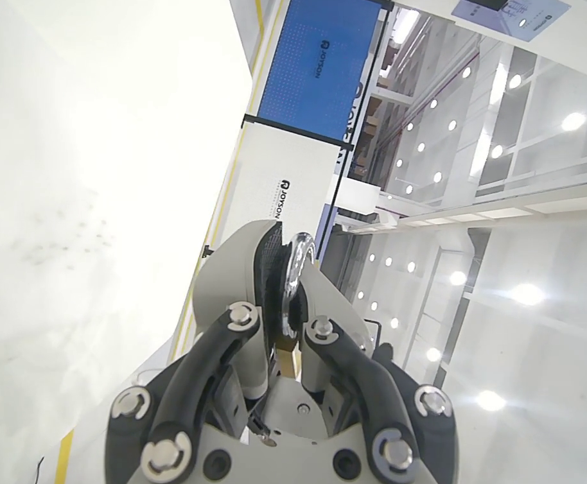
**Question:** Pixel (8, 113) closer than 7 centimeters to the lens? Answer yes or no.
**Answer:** no

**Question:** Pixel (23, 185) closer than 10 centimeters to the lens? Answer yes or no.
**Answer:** no

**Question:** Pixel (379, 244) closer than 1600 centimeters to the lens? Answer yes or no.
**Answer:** yes

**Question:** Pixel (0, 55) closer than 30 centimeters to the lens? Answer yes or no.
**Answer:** yes

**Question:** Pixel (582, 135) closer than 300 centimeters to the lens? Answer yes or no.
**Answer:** no

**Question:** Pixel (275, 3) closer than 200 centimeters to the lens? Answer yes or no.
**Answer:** no

